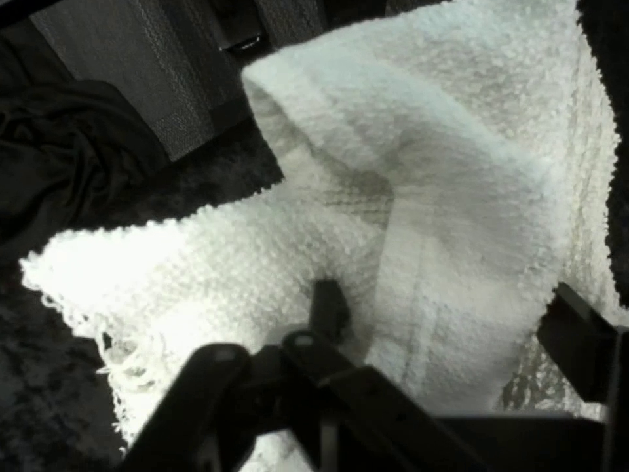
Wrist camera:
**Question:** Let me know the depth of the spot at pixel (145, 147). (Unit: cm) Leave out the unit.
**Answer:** 110.3

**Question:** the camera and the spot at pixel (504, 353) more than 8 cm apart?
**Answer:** Yes.

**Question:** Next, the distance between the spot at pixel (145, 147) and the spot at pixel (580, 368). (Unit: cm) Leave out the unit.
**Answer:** 109.7

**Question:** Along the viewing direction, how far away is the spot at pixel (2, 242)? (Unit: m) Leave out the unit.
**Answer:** 1.122

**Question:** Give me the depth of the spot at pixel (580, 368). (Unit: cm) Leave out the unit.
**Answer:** 13.0

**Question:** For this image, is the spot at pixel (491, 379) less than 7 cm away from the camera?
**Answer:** No.

